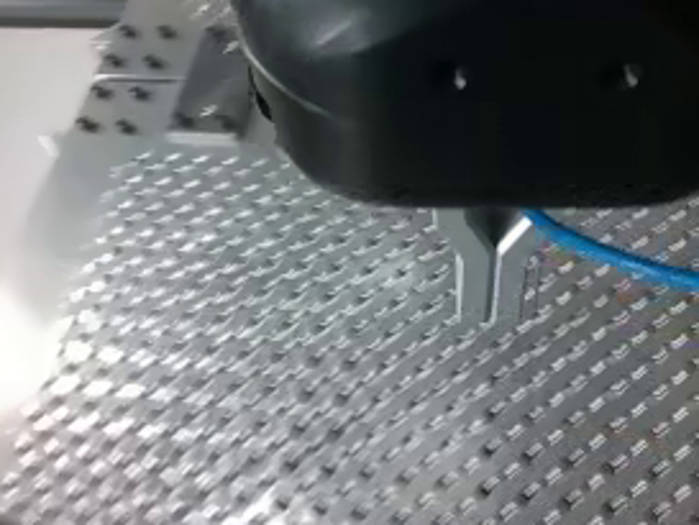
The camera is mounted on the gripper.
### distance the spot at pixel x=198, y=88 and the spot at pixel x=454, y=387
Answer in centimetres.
28.4 centimetres.

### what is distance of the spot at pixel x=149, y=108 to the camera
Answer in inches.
22.0 inches.

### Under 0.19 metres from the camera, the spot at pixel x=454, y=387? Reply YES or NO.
NO.

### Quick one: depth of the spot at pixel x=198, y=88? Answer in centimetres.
55.1 centimetres.

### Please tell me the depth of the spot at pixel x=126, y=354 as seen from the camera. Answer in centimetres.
46.0 centimetres.

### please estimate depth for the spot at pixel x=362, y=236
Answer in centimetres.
46.6 centimetres.

